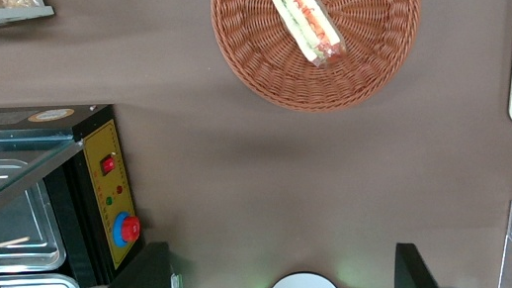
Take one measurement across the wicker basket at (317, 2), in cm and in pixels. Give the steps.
True size ≈ 28.9 cm
Edge pixels: (212, 2), (419, 2)
Size in the image = 419 - 212 = 207 px
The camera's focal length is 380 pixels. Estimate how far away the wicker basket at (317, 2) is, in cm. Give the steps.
Distance = focal length × true size / size in the image = 380 × 28.9 / 207 = 53.1 cm
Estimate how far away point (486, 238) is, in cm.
73.8
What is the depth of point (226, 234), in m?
0.733
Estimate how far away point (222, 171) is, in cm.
68.7
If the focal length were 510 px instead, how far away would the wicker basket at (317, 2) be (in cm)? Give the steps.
Distance = focal length × true size / size in the image = 510 × 28.9 / 207 = 71.2 cm
